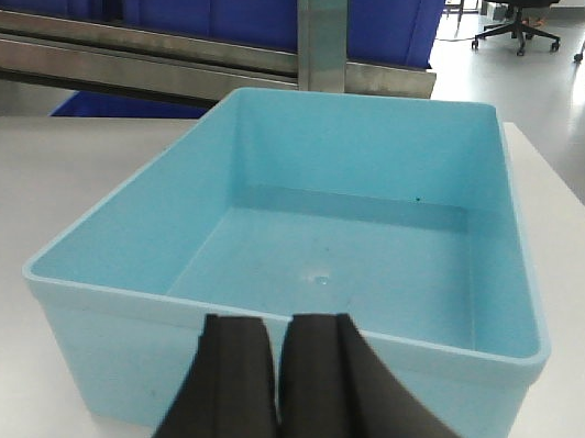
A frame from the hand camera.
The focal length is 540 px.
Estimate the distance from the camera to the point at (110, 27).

0.710 m.

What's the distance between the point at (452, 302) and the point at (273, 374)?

0.347 m.

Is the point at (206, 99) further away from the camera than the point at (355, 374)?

Yes.

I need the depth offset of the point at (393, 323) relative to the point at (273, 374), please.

0.302 m.

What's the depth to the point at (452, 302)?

0.413 m.

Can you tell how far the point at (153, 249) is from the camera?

0.390 m.

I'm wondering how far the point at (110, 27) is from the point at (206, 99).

0.153 m.

